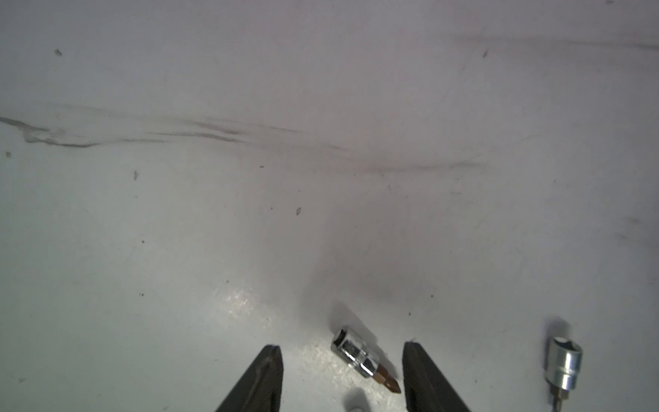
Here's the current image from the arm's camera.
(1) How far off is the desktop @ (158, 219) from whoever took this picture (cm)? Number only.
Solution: 11.0
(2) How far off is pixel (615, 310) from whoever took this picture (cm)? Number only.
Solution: 11.2
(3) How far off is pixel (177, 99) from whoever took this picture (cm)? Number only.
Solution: 10.6
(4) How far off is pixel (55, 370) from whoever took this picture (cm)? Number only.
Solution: 11.6
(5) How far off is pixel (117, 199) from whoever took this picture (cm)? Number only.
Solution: 11.0
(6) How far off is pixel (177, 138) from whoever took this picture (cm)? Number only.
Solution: 10.8
